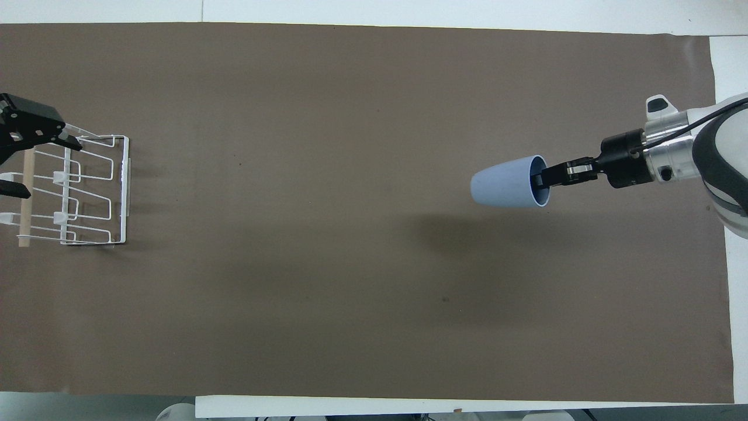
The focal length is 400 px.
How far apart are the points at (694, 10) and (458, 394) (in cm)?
99.4
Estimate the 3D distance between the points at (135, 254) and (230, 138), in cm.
31.6
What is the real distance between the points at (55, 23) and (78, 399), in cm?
142.4
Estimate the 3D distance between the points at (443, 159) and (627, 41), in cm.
49.3
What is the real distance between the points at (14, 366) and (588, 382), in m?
1.176
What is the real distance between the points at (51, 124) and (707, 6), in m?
1.250
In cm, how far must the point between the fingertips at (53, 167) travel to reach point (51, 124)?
8.8
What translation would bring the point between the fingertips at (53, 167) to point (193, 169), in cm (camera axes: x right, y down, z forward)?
2.6, -3.2, 33.7
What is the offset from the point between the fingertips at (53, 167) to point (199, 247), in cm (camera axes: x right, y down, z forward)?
4.5, 13.2, 32.6
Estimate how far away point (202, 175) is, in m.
0.849
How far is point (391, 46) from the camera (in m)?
0.883
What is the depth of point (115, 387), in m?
0.811
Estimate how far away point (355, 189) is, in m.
0.852
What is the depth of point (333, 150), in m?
0.863
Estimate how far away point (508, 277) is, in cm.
84.3
